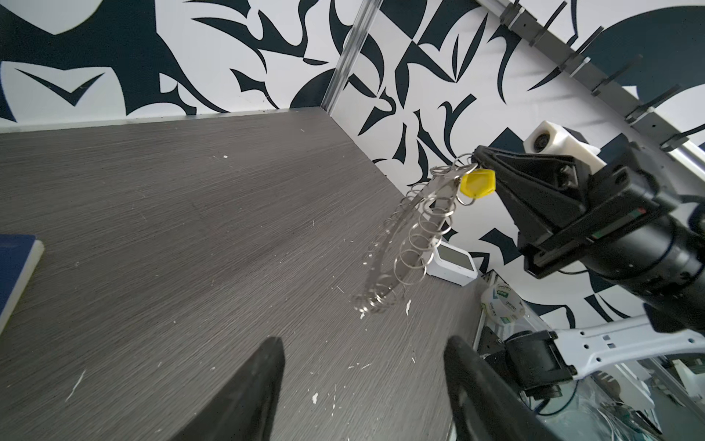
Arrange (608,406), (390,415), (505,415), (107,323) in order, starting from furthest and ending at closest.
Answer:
(608,406)
(390,415)
(107,323)
(505,415)

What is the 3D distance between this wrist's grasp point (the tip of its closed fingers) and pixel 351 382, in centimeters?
32.0

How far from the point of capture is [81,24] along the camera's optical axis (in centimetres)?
33.6

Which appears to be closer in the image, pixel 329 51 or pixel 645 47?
pixel 645 47

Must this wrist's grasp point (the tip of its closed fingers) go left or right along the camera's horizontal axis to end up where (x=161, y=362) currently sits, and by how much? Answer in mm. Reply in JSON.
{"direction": "left", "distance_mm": 220}

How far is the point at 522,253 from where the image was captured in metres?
0.22

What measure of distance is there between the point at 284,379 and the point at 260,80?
1.954 ft

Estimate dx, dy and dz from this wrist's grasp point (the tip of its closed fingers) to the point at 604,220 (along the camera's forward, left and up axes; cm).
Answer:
(6.4, -15.7, 4.5)

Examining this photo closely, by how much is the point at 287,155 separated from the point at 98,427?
477 mm

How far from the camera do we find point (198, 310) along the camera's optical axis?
0.32 m

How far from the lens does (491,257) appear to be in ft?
2.37

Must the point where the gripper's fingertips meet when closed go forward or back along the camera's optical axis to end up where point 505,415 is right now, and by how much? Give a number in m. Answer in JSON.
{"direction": "back", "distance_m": 0.035}

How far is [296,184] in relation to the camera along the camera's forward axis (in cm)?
54.2

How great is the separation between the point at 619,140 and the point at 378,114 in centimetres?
56.6

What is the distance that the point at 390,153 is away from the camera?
79.7 centimetres

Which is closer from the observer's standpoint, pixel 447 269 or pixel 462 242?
pixel 447 269

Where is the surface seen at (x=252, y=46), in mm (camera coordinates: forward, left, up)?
(533, 237, 333)

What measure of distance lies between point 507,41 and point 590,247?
55.8cm

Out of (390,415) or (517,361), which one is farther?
(517,361)

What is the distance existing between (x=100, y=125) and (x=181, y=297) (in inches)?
12.96

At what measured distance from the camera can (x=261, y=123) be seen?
606 mm

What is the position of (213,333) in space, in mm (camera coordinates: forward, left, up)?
(310, 187, -144)

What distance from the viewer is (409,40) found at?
0.66 metres

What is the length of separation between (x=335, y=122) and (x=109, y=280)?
0.65 m

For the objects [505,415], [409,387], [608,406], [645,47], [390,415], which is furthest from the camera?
[608,406]

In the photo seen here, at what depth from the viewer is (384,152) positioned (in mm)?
808

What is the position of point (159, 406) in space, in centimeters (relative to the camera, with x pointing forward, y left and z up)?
(25.2, 20.7, -18.8)
